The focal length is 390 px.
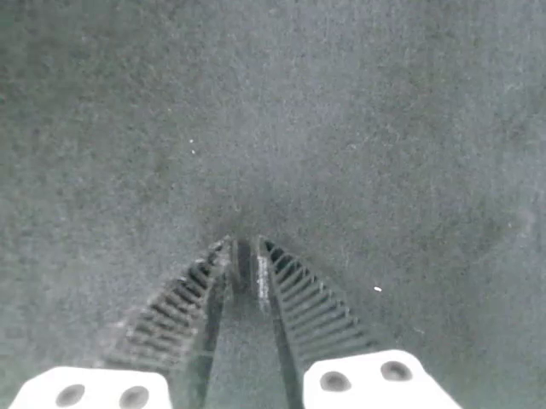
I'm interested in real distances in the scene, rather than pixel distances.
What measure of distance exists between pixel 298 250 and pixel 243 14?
3.09 inches

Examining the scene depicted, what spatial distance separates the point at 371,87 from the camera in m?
0.131

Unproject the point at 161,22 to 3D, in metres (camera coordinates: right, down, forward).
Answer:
(-0.032, -0.054, 0.118)

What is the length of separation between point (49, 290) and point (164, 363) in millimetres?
61

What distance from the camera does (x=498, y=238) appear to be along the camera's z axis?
5.64 inches

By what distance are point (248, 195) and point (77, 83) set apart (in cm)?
6.1

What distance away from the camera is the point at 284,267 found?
11.1 cm

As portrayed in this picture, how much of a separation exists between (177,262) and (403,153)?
85mm

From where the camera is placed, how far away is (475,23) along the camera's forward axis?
0.135 m

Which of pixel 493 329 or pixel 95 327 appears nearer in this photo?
pixel 95 327

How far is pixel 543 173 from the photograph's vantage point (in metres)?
0.143

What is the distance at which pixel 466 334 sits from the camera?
145 millimetres

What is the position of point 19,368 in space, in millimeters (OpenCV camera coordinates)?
(-77, 52, 119)

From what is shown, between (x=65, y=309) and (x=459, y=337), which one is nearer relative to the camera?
(x=65, y=309)

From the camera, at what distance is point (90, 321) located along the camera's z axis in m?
0.122

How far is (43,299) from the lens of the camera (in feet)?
0.390

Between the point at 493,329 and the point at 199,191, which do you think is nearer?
the point at 199,191

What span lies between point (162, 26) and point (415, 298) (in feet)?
0.410

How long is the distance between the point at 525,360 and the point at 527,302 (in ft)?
0.076

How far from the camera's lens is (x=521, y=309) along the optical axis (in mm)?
147

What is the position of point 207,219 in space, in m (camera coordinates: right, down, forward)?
(-0.020, 0.006, 0.126)
